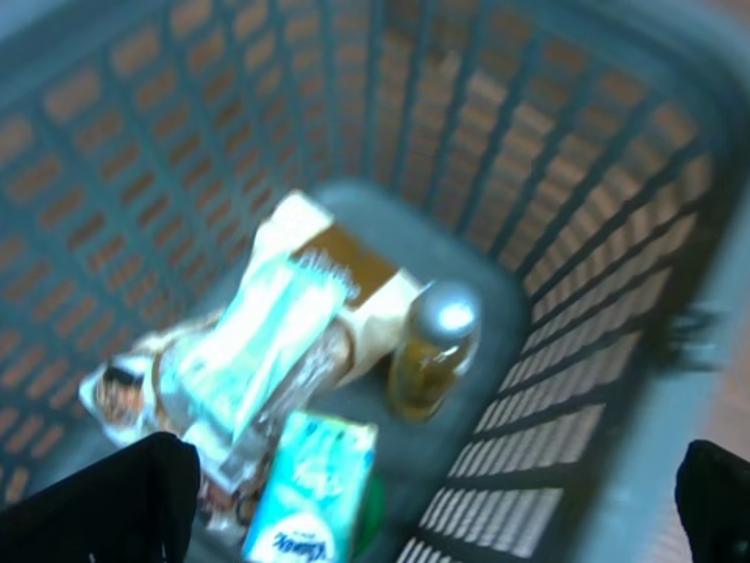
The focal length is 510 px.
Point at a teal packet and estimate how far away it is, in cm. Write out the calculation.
Pixel: (325, 455)
Edges: (267, 482), (360, 505)
Size in the image = sqrt((360 - 267)^2 + (505 - 482)^2) = 96 px
True size: about 4.8 cm
Depth = focal length * true size / size in the image = 510 * 4.8 / 96 = 25.5 cm
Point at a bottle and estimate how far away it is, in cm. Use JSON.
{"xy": [433, 357], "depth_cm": 27.1}
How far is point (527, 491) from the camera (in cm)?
20.9
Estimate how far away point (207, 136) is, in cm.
31.4
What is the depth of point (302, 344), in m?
0.344
